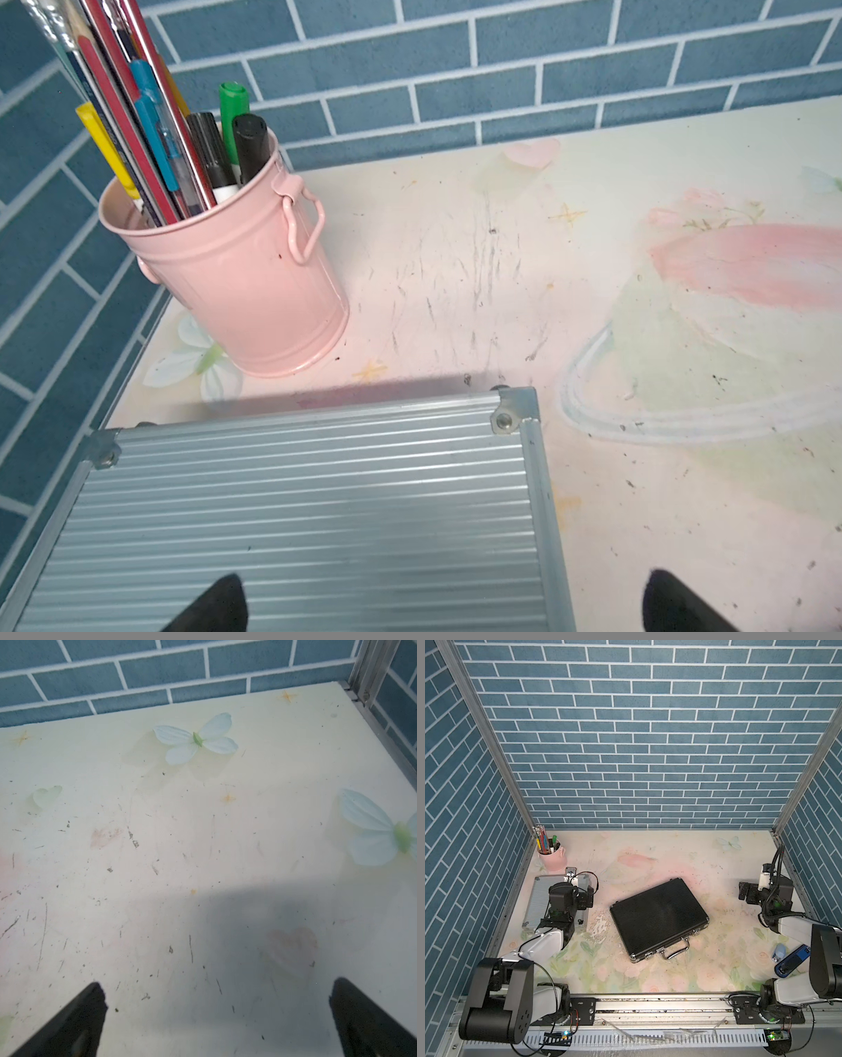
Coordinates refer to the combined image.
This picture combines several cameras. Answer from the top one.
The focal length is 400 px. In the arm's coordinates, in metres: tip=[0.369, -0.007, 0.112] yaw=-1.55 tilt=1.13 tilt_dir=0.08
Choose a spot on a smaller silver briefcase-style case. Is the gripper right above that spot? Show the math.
Smaller silver briefcase-style case: at (317, 523)
Where the gripper would land: (467, 595)
Offset right in the image ~ -0.061 m
Offset up in the image ~ 0.025 m
Image right, in the arm's axes = (cos(yaw), sin(yaw)) = (cos(-1.55), sin(-1.55)) = (0.021, -1.000)
Image up, in the arm's axes = (-sin(yaw), cos(yaw)) = (1.000, 0.021)
Move = offset right * image right + offset up * image up = -0.061 * (0.021, -1.000) + 0.025 * (1.000, 0.021) = (0.024, 0.062) m
New position = tip + move = (0.369, -0.007) + (0.024, 0.062) = (0.393, 0.055) m
Length of the move = sqrt(0.024**2 + 0.062**2) = 0.066 m
Lined up (within 0.02 m)? 0.066 >= 0.02, so no
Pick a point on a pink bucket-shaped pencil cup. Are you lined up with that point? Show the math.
Pink bucket-shaped pencil cup: at (256, 289)
Where the gripper would land: (467, 595)
Offset right in the image ~ -0.110 m
Offset up in the image ~ 0.134 m
Image right, in the arm's axes = (cos(yaw), sin(yaw)) = (cos(-1.55), sin(-1.55)) = (0.021, -1.000)
Image up, in the arm's axes = (-sin(yaw), cos(yaw)) = (1.000, 0.021)
Move = offset right * image right + offset up * image up = -0.110 * (0.021, -1.000) + 0.134 * (1.000, 0.021) = (0.132, 0.113) m
New position = tip + move = (0.369, -0.007) + (0.132, 0.113) = (0.501, 0.106) m
Length of the move = sqrt(0.132**2 + 0.113**2) = 0.174 m
Lined up (within 0.02 m)? 0.174 >= 0.02, so no
